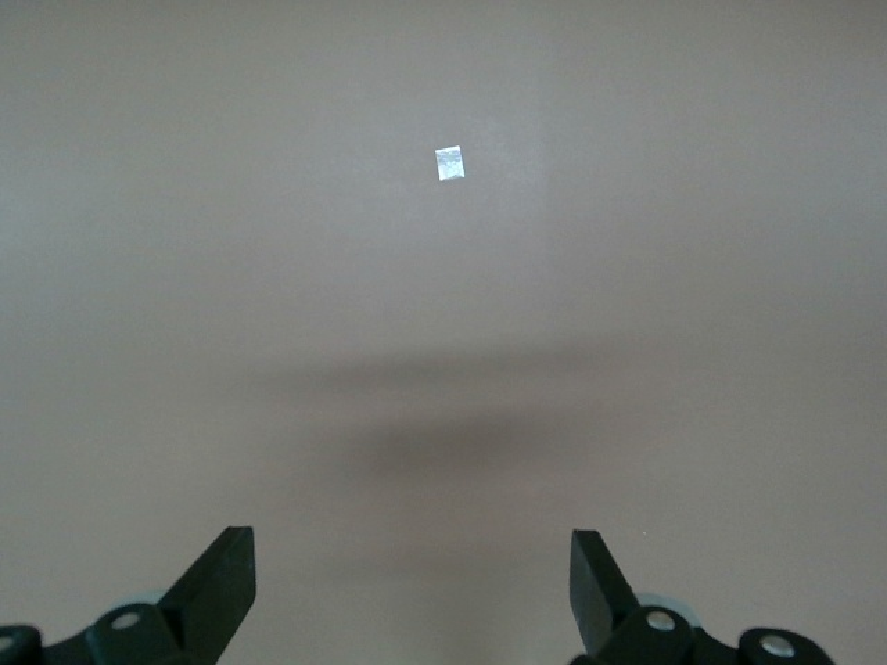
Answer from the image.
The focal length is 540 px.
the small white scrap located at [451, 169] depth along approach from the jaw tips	37.2 cm
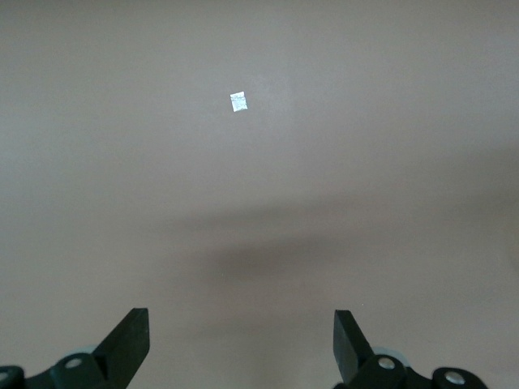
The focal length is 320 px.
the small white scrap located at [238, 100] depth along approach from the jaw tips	38.8 cm
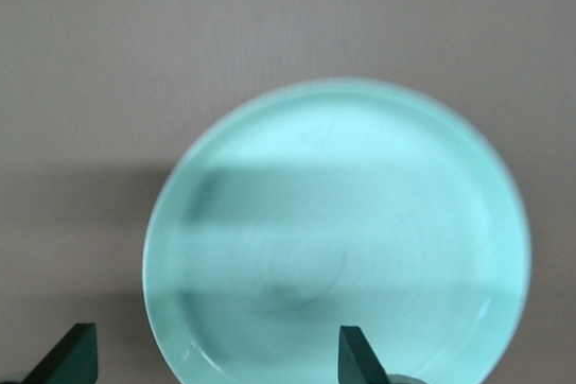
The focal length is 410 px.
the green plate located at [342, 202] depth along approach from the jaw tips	4.7 cm
